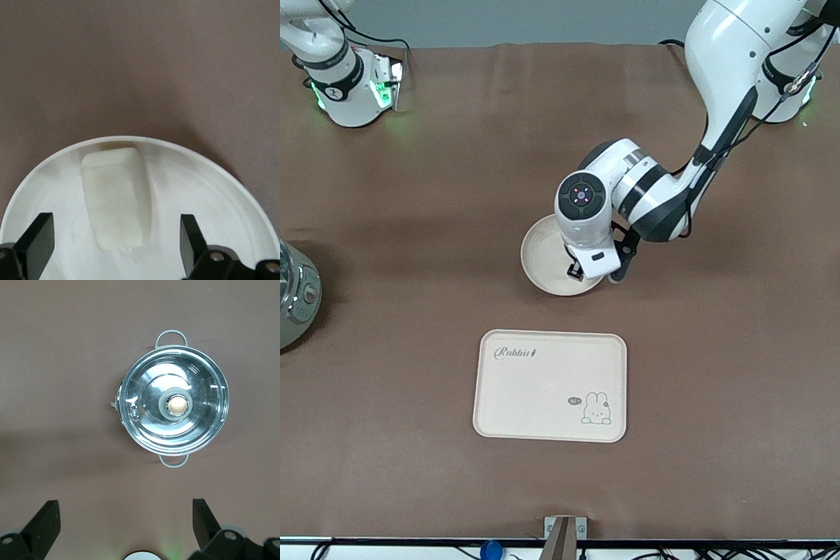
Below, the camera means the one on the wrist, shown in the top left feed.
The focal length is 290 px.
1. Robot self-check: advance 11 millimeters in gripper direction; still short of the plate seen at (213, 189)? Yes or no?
Yes
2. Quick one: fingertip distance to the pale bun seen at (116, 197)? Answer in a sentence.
The distance separating the pale bun seen at (116, 197) from the fingertips is 22 millimeters.
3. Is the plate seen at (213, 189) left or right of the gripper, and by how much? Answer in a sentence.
Measured left/right from the fingertips, the plate seen at (213, 189) sits 62 millimeters right.
